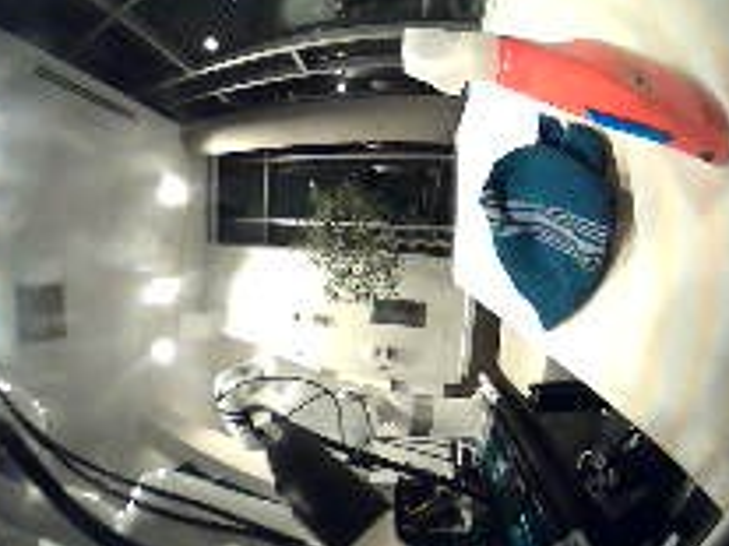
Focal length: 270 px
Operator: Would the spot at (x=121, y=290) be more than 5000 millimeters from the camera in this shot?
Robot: no
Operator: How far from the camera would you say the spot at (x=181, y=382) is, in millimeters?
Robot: 3317
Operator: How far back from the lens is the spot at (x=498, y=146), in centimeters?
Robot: 72.5
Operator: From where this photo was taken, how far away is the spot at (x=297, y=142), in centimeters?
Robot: 294.2
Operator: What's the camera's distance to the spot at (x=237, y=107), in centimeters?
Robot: 316.4
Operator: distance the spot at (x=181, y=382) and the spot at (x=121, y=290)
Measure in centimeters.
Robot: 164.5
